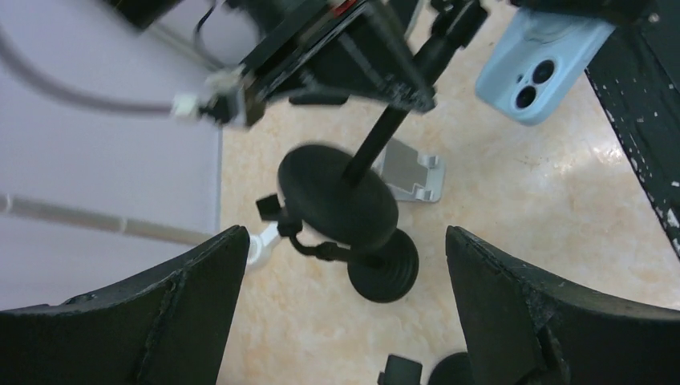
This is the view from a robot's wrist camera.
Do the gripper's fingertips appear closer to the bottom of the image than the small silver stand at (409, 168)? yes
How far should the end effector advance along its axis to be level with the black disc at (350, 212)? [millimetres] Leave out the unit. 79
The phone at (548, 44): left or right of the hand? right
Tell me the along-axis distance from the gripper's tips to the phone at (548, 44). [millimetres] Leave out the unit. 134
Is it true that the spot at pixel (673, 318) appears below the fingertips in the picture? yes
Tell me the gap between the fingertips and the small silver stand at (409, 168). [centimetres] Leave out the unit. 33.7
